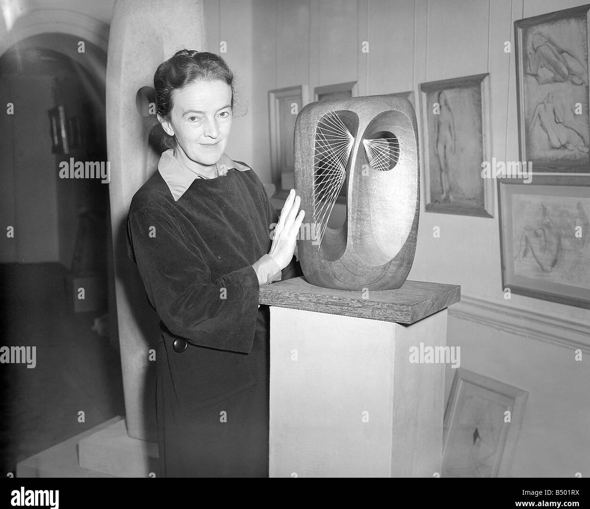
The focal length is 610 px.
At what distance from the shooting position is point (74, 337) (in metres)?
2.88

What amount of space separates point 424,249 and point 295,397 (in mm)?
1327

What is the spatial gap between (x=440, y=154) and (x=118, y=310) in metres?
1.30

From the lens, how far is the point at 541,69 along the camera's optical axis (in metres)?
1.90

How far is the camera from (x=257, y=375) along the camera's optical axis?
1477 mm

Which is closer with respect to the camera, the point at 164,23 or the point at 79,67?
the point at 164,23

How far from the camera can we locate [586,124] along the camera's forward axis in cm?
178

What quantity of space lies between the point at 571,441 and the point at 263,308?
1.14 meters

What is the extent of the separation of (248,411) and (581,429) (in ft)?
3.61

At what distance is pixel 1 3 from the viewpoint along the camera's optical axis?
6.87 feet

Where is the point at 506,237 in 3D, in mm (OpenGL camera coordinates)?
(728, 60, -2113)

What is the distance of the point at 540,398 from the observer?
80.1 inches

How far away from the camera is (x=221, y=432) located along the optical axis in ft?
4.81

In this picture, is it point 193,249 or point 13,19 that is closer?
point 193,249

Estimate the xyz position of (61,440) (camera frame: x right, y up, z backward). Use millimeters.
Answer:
(-914, -728, -2405)

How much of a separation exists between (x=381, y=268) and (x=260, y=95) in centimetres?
184

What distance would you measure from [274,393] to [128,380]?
3.29ft

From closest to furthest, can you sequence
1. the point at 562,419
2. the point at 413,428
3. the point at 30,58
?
the point at 413,428 → the point at 562,419 → the point at 30,58

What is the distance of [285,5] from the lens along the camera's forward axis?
271 centimetres

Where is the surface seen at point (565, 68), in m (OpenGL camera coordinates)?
(0.81, 0.55, -1.83)

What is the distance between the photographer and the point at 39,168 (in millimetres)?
2779

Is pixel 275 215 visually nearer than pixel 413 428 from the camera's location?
No

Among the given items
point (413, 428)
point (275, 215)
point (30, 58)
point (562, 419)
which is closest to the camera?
point (413, 428)
